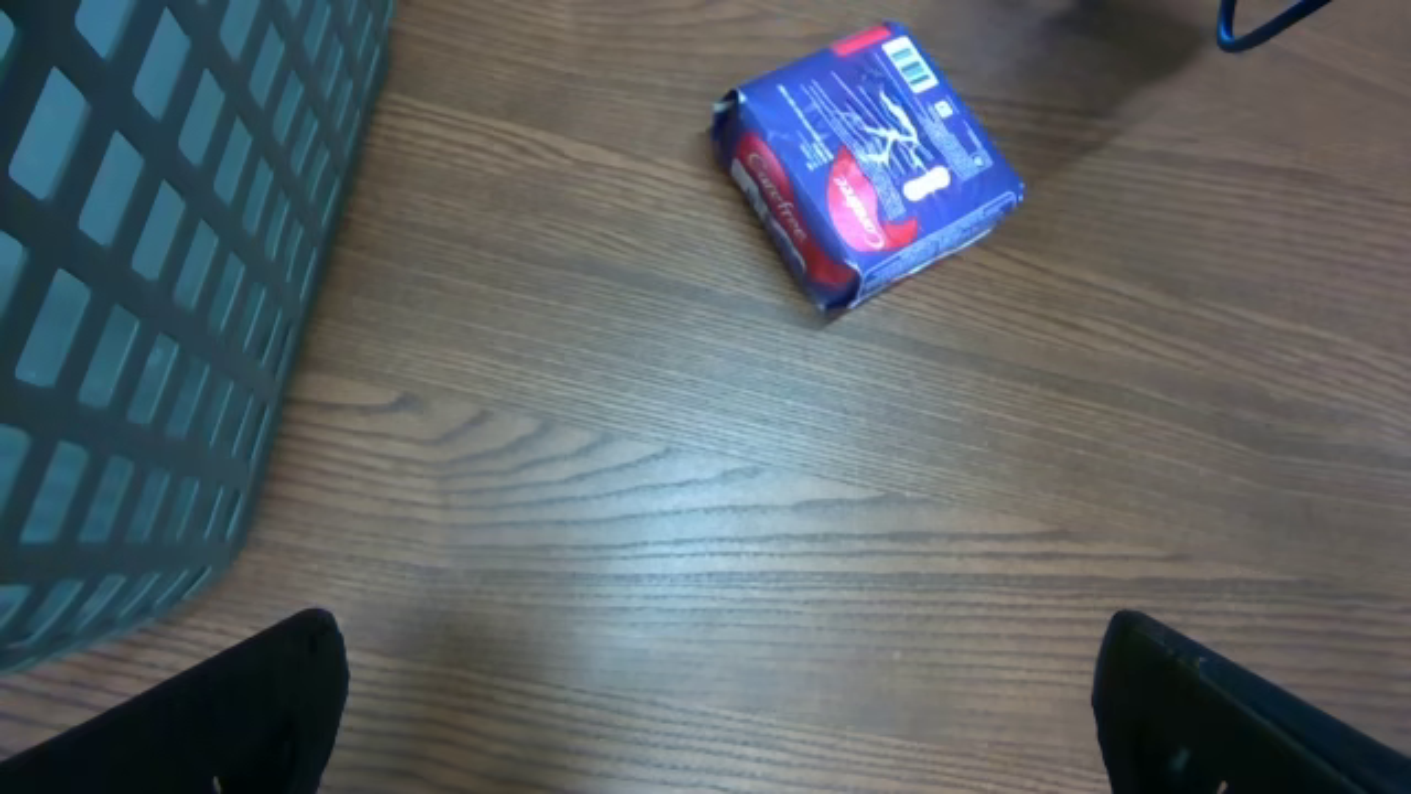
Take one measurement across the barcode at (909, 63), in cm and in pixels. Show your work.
Physical size ≈ 3.3 cm
Endpoints: (893, 40), (927, 89)
Apparent size = √((927 − 893)² + (89 − 40)²) = 60 px
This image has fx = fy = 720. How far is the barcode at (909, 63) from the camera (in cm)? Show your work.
Distance = focal length × physical size ÷ apparent size = 720 × 3.3 ÷ 60 = 39.6 cm
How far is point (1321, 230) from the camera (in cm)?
48.1
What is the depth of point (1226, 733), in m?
0.07
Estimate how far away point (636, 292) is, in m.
0.39
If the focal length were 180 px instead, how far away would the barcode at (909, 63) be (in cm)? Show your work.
Distance = focal length × physical size ÷ apparent size = 180 × 3.3 ÷ 60 = 9.9 cm
